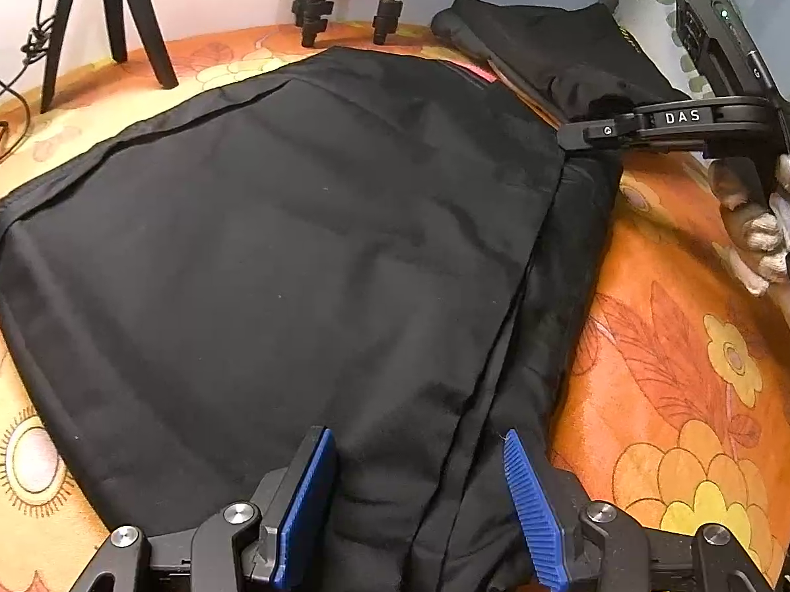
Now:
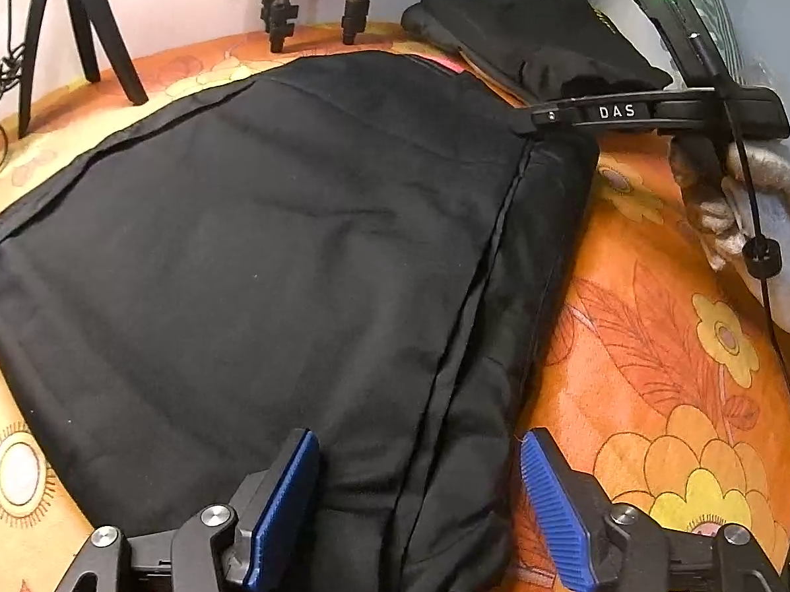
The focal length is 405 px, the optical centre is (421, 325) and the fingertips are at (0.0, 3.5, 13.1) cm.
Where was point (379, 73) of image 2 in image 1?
[415, 82]
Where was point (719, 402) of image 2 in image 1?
[726, 419]
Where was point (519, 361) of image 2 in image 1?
[552, 371]
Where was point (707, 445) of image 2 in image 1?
[713, 459]
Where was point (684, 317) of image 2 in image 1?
[696, 336]
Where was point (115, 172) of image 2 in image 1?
[135, 165]
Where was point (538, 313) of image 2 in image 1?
[568, 326]
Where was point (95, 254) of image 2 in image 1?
[111, 250]
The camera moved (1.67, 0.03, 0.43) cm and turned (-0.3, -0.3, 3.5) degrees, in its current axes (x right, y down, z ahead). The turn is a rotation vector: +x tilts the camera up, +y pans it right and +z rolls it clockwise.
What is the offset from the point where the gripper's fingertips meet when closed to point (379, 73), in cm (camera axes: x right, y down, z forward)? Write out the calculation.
Same point in image 1: (415, 82)
Lens distortion: too large to triangulate
Estimated depth ≈ 23.5 cm
Right of the camera ≈ -2.8 cm
Down from the camera ≈ -17.1 cm
Offset = (right, down, depth) - fingertips = (-2.8, -17.1, 23.5) - (0.0, 3.5, 13.1) = (-2.8, -20.6, 10.4) cm
Between the fingers? no
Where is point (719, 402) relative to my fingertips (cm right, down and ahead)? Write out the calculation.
Same point in image 1: (726, 419)
Lens distortion: too large to triangulate
Estimated depth ≈ 18.3 cm
Right of the camera ≈ 17.1 cm
Down from the camera ≈ 4.4 cm
Offset = (right, down, depth) - fingertips = (17.1, 4.4, 18.3) - (0.0, 3.5, 13.1) = (17.1, 0.9, 5.2) cm
Between the fingers? no
